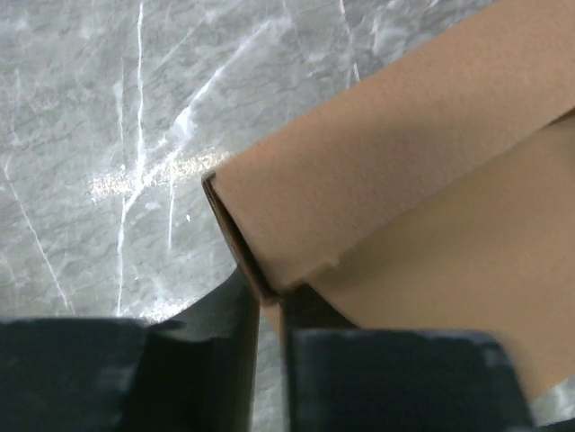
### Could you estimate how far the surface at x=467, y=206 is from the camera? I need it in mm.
227 millimetres

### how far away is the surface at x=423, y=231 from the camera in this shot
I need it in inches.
8.9 inches

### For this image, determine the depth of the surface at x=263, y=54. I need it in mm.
218 millimetres

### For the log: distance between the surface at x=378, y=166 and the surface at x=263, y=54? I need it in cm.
13.2 centimetres

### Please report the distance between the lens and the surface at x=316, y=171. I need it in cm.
12.7 centimetres

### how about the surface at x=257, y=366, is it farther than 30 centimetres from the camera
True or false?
false

